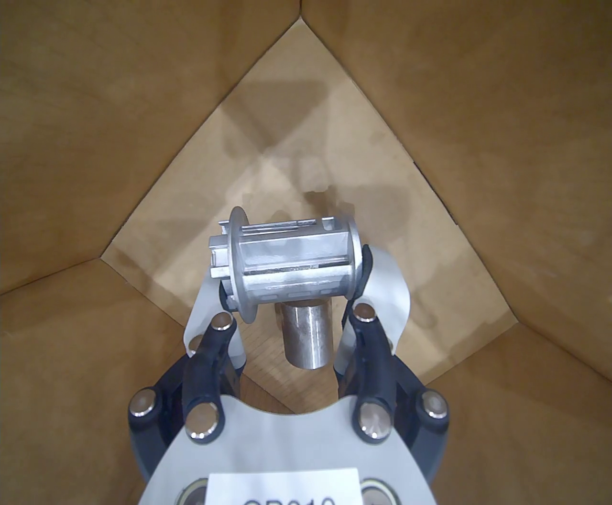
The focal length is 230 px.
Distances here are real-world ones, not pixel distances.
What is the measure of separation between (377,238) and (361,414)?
0.139 m

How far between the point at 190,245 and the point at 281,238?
0.352 feet

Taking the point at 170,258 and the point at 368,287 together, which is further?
the point at 170,258

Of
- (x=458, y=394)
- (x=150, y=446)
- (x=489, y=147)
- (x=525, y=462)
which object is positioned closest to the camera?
(x=150, y=446)

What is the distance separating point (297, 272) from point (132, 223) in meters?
0.144

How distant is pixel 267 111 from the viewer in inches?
6.06

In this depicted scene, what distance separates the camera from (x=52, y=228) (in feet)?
0.352

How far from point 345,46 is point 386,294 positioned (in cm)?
13.4

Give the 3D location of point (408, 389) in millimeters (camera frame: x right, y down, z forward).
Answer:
(35, 45, 73)

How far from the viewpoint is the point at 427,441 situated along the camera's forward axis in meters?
0.060

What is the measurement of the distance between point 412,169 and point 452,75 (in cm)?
8.6

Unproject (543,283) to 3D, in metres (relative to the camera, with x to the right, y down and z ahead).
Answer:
(0.138, 0.019, 0.122)

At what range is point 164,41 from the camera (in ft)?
0.259

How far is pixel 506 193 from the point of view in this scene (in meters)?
0.102

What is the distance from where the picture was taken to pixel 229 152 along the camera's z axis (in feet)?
0.527

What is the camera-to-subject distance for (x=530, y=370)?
163mm

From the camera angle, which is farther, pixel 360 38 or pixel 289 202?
pixel 289 202

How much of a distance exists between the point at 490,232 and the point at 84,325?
0.251 m

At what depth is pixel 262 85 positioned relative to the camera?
0.148m

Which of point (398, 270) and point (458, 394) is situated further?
point (458, 394)

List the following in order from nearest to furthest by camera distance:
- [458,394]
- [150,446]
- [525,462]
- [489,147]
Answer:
[150,446] < [489,147] < [525,462] < [458,394]

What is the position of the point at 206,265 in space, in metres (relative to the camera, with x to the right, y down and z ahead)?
(-0.073, 0.013, 0.182)

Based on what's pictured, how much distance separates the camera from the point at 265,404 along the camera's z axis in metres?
0.204
